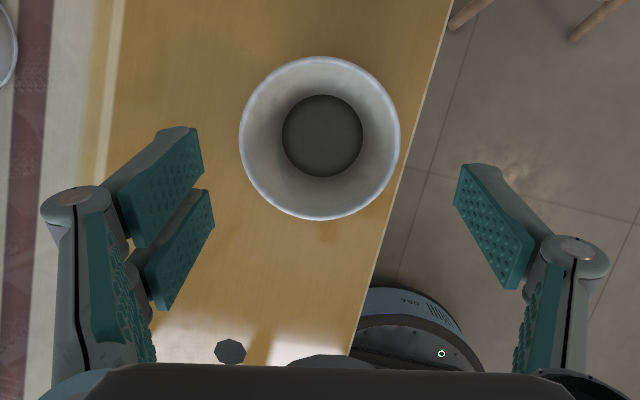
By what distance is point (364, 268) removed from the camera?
0.25m

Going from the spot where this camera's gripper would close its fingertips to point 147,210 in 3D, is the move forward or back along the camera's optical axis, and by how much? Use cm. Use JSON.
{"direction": "back", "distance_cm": 3.5}

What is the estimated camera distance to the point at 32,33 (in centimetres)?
22.6

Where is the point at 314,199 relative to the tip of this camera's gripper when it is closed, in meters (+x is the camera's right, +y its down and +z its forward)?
(-0.007, 0.002, 0.056)

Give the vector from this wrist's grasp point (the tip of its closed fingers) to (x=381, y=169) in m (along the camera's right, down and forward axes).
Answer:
(0.026, -0.012, 0.039)

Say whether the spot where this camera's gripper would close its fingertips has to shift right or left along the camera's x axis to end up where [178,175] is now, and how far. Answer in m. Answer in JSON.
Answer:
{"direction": "left", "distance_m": 0.050}

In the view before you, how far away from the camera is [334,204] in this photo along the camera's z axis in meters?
0.18

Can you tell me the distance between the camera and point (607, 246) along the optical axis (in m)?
1.02

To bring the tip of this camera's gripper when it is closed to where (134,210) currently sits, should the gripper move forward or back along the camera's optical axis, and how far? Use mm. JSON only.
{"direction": "back", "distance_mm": 41}

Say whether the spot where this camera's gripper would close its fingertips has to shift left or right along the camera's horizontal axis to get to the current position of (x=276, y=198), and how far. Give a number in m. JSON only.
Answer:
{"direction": "left", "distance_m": 0.025}

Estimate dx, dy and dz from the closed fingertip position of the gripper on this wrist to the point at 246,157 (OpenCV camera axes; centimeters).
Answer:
(-3.7, -1.7, 2.8)

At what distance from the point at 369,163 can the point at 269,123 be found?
0.195 ft

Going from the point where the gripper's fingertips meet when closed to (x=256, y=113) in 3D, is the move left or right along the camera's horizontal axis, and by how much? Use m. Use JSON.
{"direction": "left", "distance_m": 0.034}

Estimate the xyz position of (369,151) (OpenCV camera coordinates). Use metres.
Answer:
(0.029, -0.028, 0.206)

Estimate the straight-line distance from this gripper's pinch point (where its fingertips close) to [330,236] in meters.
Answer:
0.12

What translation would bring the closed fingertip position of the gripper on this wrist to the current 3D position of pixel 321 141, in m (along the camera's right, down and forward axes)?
(-0.003, -0.035, 0.097)

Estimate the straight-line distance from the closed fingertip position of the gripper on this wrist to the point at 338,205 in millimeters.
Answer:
43

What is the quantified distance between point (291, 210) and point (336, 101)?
92 mm

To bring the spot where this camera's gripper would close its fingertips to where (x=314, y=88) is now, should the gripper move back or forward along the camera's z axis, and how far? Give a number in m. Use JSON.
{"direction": "forward", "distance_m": 0.071}

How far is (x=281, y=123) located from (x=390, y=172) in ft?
0.30
